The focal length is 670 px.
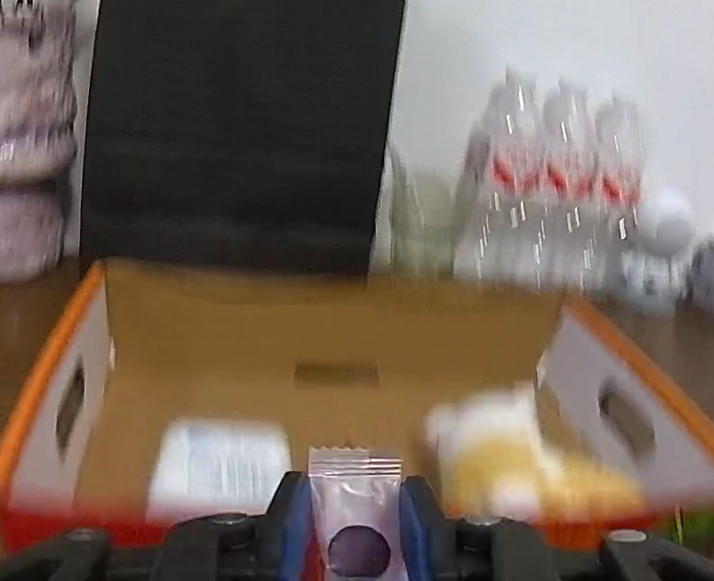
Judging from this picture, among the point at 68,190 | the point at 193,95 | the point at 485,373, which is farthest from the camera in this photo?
the point at 68,190

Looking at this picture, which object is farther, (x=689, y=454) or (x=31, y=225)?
(x=31, y=225)

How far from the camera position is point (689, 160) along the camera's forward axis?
28.65 inches

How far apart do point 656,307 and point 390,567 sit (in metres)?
0.679

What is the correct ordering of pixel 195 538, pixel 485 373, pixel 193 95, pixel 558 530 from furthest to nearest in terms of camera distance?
pixel 193 95 > pixel 485 373 > pixel 558 530 > pixel 195 538

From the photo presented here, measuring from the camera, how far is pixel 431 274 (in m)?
0.666

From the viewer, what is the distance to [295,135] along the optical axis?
538 mm

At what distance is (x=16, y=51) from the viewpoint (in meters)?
0.467

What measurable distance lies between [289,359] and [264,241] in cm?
14.9

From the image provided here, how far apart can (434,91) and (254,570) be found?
0.625 metres

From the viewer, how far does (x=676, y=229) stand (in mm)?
677

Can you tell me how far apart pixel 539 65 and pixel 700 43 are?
8.52 inches

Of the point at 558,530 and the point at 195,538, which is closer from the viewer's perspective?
the point at 195,538

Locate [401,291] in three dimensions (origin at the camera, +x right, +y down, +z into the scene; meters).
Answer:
(0.030, 0.001, 0.444)

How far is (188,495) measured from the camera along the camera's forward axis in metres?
0.261

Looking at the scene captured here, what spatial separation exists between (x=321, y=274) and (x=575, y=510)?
371 millimetres

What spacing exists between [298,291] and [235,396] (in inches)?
3.11

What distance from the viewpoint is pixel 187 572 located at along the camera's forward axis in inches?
3.21

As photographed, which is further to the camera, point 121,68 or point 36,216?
point 36,216

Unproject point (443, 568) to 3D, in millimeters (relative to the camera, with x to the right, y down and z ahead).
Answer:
(13, 41, 93)

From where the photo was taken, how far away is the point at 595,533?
0.247 metres

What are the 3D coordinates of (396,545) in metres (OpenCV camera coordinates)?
(0.008, 0.050, 0.124)

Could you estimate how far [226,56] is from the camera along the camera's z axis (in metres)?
0.511
